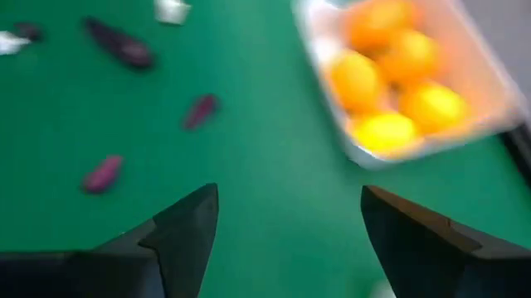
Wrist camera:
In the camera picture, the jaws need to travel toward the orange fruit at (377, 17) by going up.
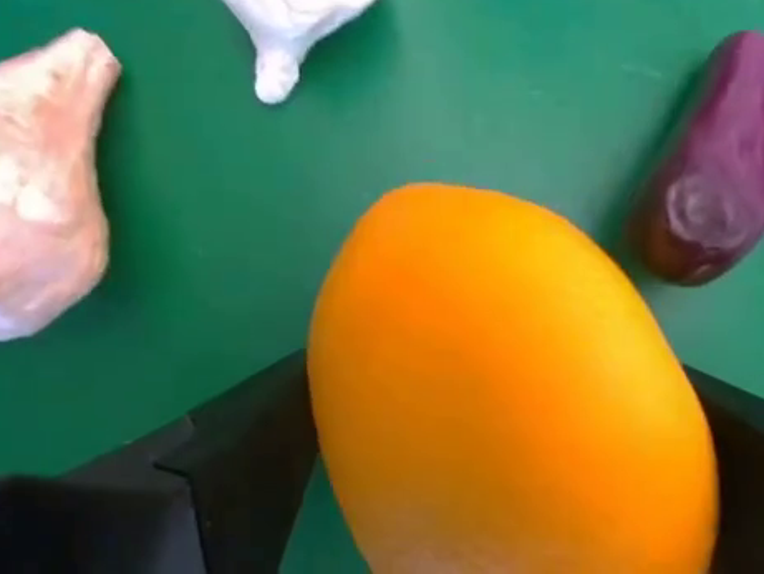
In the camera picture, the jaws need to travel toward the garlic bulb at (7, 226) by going up.
